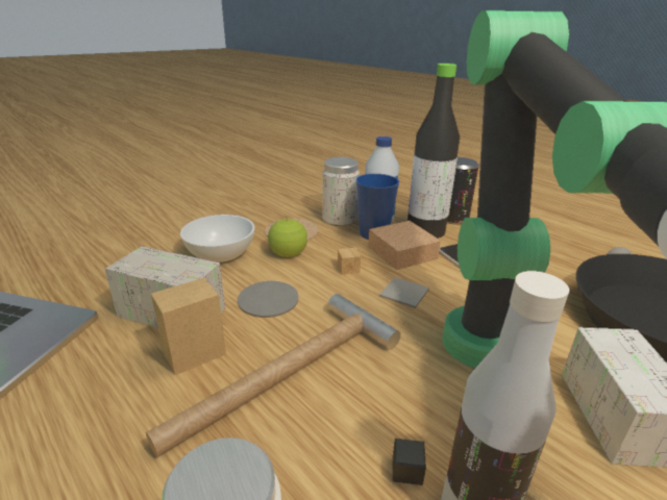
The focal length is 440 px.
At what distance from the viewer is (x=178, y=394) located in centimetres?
48.6

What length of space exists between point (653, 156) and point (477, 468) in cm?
23.9

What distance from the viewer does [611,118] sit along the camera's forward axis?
0.318m

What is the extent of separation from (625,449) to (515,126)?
325 mm

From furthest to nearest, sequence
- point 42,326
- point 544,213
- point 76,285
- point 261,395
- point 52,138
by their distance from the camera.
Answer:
point 52,138
point 544,213
point 76,285
point 42,326
point 261,395

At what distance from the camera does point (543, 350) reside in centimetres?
27.3

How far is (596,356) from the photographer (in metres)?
0.449

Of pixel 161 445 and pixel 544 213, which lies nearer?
pixel 161 445

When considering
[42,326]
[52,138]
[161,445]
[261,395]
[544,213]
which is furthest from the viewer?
[52,138]

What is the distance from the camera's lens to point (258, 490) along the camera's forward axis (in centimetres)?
26.7

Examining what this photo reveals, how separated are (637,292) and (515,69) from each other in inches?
17.73

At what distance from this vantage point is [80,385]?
0.494 m

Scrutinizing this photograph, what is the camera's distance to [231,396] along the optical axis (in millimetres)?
454

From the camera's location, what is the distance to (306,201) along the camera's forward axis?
0.982 m

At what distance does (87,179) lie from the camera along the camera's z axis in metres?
1.084

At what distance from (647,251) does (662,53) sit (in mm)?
1895

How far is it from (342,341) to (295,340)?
63mm

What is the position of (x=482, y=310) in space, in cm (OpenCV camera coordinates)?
(17.2, 7.1, 50.9)

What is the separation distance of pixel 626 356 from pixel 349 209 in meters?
0.521

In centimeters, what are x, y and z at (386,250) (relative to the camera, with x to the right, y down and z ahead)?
(8.9, 0.1, 74.2)

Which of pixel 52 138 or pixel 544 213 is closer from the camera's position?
pixel 544 213

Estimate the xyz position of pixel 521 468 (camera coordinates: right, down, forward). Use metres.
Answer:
(0.130, 0.151, 0.304)
